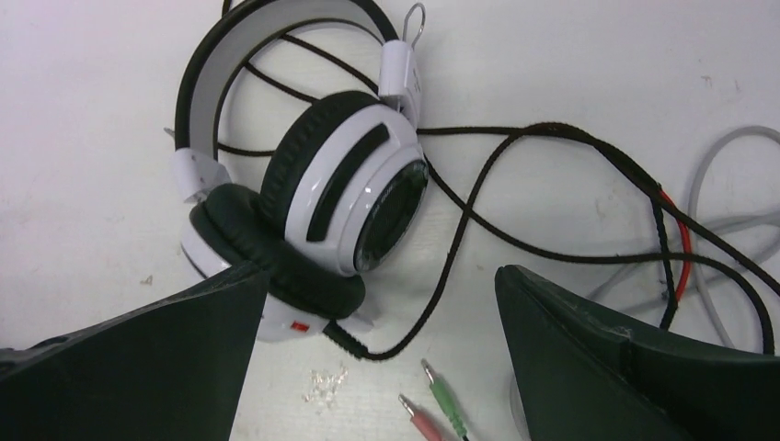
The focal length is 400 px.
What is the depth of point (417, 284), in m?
0.26
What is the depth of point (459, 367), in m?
0.25
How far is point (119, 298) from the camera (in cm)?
29.6
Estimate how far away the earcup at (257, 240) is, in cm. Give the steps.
Physical size ≈ 8.9 cm
Opposite edges: (207, 199), (349, 315)
Size in the image = √((349 - 207)² + (315 - 199)²) = 183 px
Depth = focal length × physical size / size in the image = 400 × 8.9 / 183 = 19.5 cm
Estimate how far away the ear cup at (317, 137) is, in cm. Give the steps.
Physical size ≈ 7.1 cm
Opposite edges: (263, 212), (351, 91)
Size in the image = √((351 - 263)² + (212 - 91)²) = 150 px
Depth = focal length × physical size / size in the image = 400 × 7.1 / 150 = 18.9 cm
